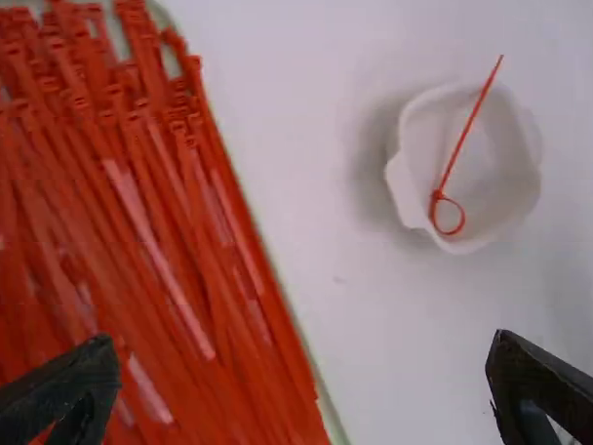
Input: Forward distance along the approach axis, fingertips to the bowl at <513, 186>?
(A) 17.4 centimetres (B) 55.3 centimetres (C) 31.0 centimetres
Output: (C) 31.0 centimetres
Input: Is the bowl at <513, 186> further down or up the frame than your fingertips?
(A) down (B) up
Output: (B) up
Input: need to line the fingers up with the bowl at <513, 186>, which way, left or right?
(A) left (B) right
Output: (B) right
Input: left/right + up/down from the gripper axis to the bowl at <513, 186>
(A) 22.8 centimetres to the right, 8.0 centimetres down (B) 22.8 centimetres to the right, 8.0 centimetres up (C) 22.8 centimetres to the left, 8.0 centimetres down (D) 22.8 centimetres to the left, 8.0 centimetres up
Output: (A) 22.8 centimetres to the right, 8.0 centimetres down
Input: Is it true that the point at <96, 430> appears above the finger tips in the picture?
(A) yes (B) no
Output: (B) no
